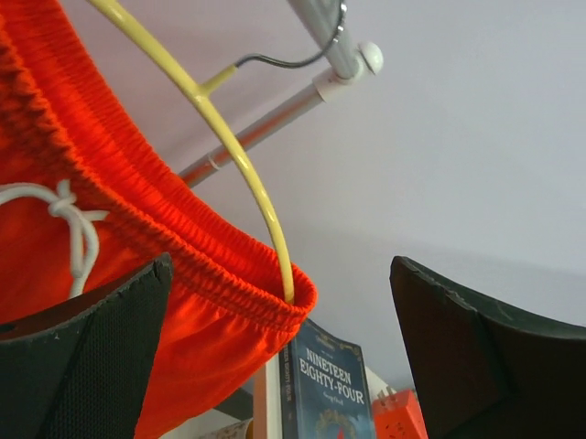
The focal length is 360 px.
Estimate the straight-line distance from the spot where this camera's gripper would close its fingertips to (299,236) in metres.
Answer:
0.415

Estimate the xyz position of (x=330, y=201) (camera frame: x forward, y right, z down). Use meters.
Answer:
(0.528, 0.054, -0.029)

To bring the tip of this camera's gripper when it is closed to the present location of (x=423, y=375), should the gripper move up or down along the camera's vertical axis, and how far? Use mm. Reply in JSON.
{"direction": "down", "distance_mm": 32}

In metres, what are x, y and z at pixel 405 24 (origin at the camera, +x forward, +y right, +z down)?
(0.400, 0.125, -0.221)

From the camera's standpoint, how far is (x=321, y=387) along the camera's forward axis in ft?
1.228

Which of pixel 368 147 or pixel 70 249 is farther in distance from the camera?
pixel 368 147

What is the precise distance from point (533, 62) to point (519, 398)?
0.488 meters

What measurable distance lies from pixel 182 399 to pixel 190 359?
0.192ft

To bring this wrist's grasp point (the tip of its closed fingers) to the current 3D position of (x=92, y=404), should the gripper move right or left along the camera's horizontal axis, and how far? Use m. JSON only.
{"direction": "left", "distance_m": 0.046}

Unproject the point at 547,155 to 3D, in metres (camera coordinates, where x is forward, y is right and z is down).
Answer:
(0.499, 0.355, -0.092)

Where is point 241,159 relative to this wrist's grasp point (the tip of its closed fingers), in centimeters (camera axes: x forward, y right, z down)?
(4.6, -2.5, -5.2)

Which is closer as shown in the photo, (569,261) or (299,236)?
(299,236)

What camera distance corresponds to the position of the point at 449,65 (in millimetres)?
425

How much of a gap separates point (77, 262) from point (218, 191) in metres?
0.311

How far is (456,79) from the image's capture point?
0.434 metres

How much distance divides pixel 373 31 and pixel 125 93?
295 millimetres

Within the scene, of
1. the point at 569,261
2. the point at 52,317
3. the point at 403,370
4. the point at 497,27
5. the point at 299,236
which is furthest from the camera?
the point at 403,370

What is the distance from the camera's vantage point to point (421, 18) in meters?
0.397

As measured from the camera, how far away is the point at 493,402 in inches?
3.08

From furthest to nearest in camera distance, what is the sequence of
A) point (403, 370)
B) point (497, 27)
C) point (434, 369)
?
1. point (403, 370)
2. point (497, 27)
3. point (434, 369)

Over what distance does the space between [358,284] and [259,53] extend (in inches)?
16.20

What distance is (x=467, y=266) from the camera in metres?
0.624

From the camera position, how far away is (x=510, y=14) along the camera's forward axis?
1.306ft

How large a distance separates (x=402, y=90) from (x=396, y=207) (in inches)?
6.84

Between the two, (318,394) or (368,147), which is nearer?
(318,394)

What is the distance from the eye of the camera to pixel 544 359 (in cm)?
6.3

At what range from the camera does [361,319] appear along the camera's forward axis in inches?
27.47
